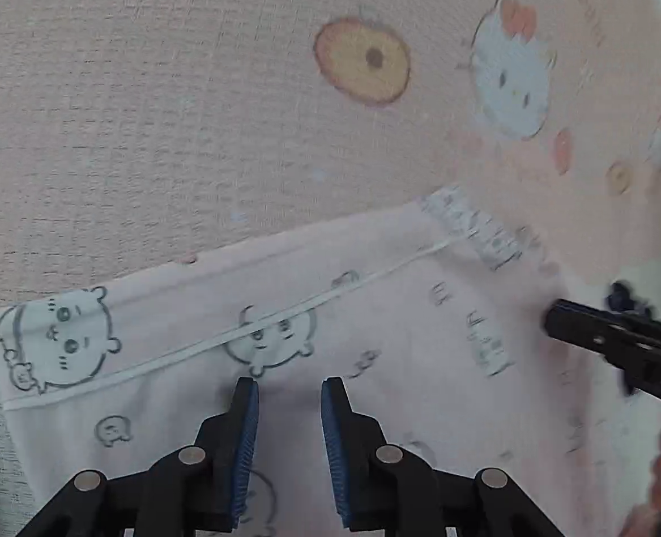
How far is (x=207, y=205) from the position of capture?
0.13 metres

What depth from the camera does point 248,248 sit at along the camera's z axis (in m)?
0.14

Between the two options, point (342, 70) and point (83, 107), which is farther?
point (342, 70)

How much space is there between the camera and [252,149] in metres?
0.14

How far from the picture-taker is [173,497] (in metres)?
0.06

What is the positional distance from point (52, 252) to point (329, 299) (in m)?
0.11

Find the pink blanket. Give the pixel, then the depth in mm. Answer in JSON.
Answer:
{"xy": [159, 110], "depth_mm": 118}

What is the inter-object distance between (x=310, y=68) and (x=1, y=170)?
5.48 inches

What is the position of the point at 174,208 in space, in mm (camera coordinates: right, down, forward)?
(-58, -24, 122)

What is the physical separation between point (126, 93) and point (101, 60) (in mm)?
20

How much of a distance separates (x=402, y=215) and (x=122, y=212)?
133mm

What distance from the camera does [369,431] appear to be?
3.54 inches

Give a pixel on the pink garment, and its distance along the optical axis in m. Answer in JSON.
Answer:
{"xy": [272, 331], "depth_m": 0.132}

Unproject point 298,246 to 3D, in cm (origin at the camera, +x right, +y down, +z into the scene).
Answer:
(-1.3, -0.9, 14.7)

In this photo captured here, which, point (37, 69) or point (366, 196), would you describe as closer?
point (37, 69)

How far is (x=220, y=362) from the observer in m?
0.12

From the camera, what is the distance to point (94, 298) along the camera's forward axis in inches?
4.06

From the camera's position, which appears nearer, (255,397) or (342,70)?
(255,397)

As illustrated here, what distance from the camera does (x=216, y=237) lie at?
0.13 metres
